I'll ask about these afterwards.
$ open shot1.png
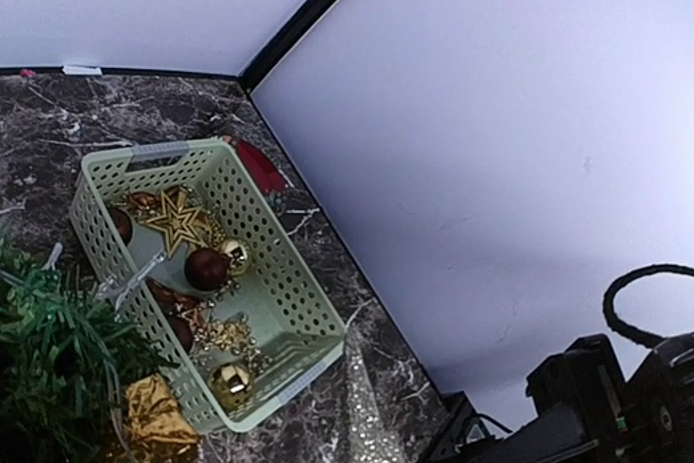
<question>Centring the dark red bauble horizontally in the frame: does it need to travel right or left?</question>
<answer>right</answer>
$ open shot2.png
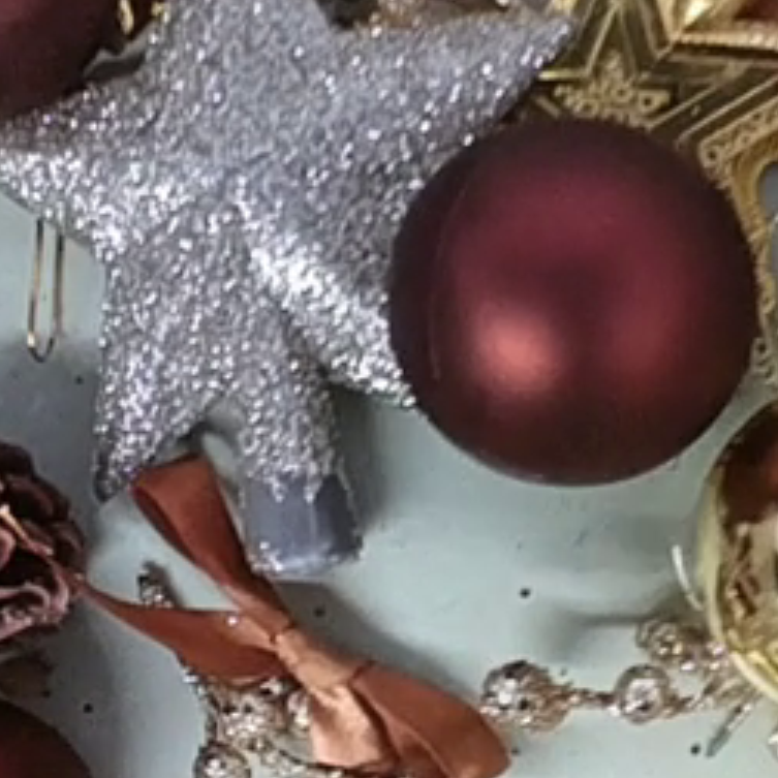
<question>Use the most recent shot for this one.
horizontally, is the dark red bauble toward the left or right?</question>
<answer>right</answer>
